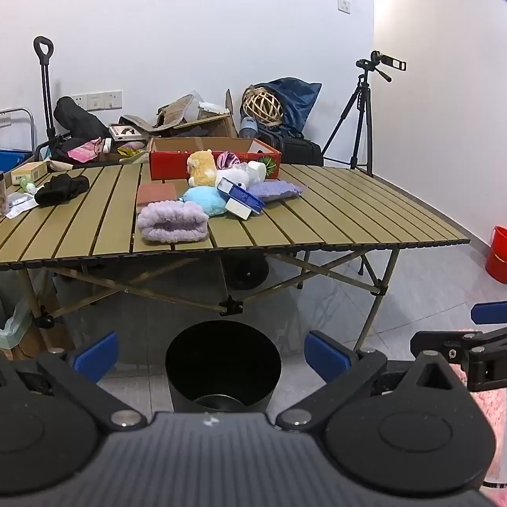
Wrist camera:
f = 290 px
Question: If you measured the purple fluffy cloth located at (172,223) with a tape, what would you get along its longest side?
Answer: 10.2 cm

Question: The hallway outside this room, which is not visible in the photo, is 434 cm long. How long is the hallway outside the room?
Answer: 434 cm

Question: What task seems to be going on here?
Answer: A robot seems to be getting ready to sort or pick up the small items piled in front of it.

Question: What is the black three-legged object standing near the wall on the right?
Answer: It is a tripod with a holder mounted on top.

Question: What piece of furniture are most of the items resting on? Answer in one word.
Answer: Table

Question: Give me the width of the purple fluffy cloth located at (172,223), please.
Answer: 6.2 cm

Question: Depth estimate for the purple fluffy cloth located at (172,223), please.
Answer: 41.3 cm

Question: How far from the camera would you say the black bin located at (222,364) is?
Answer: 65.7 cm

